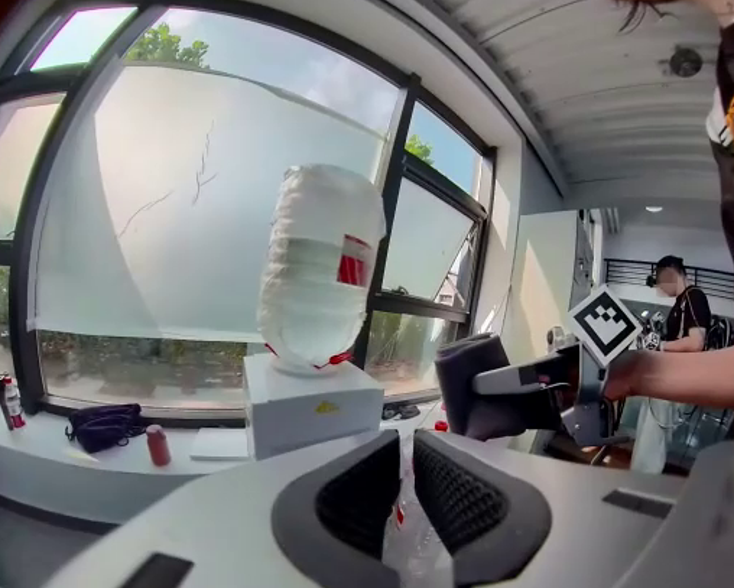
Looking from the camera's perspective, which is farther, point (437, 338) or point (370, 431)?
point (437, 338)

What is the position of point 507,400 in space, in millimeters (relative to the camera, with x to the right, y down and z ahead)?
(158, 120, 196)

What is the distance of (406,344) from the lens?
1.465 m

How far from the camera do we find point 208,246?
33.96 inches

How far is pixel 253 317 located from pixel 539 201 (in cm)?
232.4

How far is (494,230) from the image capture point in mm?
1514

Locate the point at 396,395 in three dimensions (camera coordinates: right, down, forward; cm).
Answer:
(19.2, 69.9, 139.6)

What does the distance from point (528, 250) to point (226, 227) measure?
68.36 inches

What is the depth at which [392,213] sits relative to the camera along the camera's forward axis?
1.169 m

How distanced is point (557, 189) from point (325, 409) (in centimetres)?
297.5

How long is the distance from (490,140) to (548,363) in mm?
2163

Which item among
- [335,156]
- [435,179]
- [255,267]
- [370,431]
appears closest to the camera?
[370,431]

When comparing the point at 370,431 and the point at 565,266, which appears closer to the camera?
the point at 370,431

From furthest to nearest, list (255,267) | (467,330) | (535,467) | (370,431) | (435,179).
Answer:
(467,330), (435,179), (255,267), (370,431), (535,467)

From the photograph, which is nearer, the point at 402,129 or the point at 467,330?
the point at 402,129

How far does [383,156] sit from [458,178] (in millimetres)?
734

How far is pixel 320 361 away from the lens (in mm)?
483

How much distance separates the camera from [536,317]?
44.30 inches

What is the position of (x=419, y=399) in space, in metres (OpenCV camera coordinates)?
(0.365, 0.757, 1.416)

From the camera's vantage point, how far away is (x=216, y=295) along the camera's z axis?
2.900ft

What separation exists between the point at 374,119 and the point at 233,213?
953mm

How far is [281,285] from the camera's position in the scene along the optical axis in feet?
1.451

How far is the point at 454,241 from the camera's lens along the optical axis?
4.943 ft
